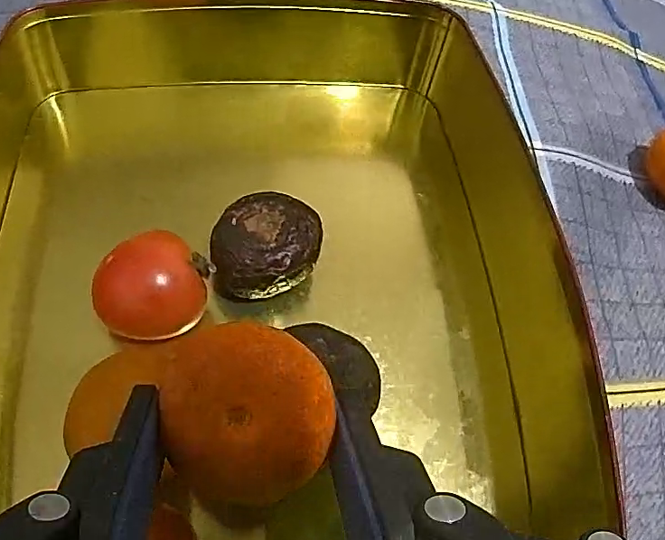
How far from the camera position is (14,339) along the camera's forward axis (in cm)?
15.7

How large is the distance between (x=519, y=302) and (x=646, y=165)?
126 mm

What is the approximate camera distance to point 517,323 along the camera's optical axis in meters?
0.172

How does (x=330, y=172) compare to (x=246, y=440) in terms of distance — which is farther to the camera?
(x=330, y=172)

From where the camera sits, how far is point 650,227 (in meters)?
0.224

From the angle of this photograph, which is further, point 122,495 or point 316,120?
point 316,120

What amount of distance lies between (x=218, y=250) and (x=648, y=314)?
168 mm

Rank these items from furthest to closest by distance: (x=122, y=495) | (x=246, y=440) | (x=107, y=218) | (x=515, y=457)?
(x=107, y=218) > (x=515, y=457) > (x=246, y=440) > (x=122, y=495)

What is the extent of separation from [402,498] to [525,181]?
11.3 cm

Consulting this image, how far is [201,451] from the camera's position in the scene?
9.8 centimetres

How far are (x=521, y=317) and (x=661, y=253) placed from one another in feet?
0.336

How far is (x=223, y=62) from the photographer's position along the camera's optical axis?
21.3cm

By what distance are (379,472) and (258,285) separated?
0.088m

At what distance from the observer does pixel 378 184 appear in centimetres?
21.0

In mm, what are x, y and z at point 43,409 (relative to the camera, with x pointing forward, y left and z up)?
(148, 86, -44)

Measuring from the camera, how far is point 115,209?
0.613 ft

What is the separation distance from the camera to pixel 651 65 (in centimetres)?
29.6

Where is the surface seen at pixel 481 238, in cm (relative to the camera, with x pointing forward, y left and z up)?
(19.9, -5.5, 1.1)

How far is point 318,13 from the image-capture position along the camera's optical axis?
0.199m

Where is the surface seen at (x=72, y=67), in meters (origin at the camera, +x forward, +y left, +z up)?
(0.196, 0.103, 0.083)

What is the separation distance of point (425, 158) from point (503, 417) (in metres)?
0.106

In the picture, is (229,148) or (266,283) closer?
(266,283)

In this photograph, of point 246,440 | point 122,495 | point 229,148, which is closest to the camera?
point 122,495
